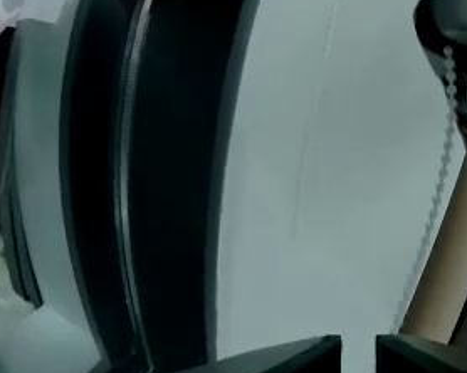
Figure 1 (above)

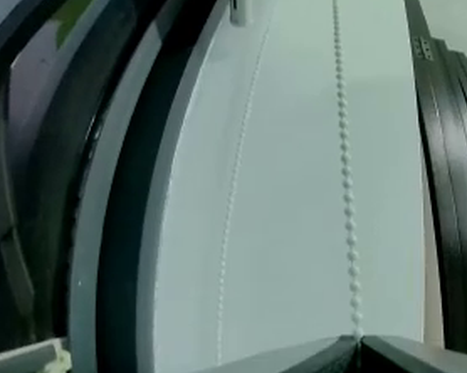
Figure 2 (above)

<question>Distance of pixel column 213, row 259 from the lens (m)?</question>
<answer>0.218</answer>
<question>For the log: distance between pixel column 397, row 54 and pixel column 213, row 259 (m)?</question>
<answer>0.315</answer>
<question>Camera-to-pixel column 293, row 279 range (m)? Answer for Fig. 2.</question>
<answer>0.202</answer>
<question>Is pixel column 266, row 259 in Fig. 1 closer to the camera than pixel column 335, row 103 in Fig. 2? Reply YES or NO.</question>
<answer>NO</answer>
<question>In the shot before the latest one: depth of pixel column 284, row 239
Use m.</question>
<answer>0.284</answer>
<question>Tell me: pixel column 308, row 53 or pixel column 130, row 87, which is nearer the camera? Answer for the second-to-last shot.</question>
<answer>pixel column 308, row 53</answer>
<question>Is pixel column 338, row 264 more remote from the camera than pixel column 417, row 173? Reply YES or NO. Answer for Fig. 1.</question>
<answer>YES</answer>
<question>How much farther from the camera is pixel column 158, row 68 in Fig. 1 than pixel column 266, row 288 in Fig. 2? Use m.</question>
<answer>0.081</answer>
